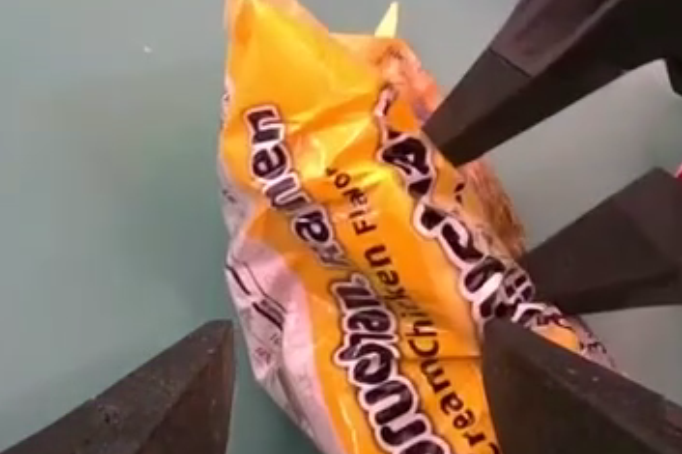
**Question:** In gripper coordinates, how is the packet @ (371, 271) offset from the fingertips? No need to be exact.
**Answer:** 0.00 meters right, 0.01 meters up, 0.01 meters forward.

